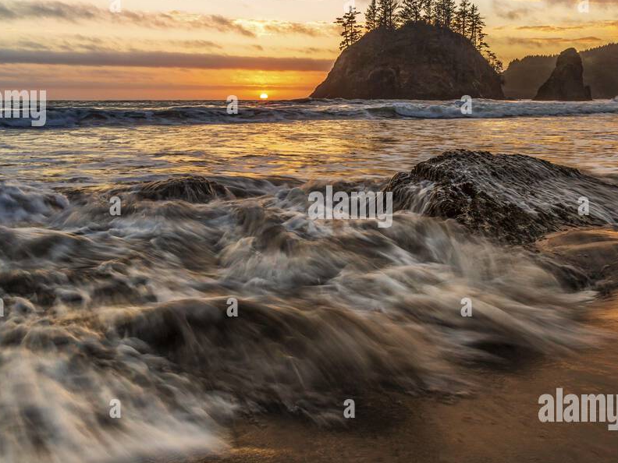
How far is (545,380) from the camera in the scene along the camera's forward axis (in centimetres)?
250

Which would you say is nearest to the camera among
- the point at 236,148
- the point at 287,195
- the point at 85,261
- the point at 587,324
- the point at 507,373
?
the point at 507,373

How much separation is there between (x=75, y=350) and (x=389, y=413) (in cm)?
164

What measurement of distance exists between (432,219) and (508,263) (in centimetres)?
92

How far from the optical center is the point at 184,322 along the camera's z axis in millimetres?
3165

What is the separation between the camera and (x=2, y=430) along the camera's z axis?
2.19 m

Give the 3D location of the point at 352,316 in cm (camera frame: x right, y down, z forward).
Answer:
(27, 52, 327)

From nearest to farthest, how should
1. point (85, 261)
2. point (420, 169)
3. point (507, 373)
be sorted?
point (507, 373)
point (85, 261)
point (420, 169)

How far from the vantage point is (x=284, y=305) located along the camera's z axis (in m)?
3.48

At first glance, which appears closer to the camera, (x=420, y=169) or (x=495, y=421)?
(x=495, y=421)

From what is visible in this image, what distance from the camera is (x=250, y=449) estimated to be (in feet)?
6.75

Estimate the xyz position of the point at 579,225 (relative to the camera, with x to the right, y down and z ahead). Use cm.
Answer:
(263, -6, 510)

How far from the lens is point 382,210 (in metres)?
5.70

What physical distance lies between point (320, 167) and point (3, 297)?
22.7ft

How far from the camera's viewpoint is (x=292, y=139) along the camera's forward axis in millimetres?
17093

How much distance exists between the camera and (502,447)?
1.95 m

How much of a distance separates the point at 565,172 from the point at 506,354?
418cm

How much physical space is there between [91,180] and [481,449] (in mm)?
8365

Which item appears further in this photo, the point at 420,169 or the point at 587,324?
the point at 420,169

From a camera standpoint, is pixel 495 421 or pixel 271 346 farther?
pixel 271 346

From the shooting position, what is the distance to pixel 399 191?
235 inches

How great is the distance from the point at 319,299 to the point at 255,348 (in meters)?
0.81

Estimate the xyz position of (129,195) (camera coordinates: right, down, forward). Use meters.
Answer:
(-2.32, -0.47, 7.33)
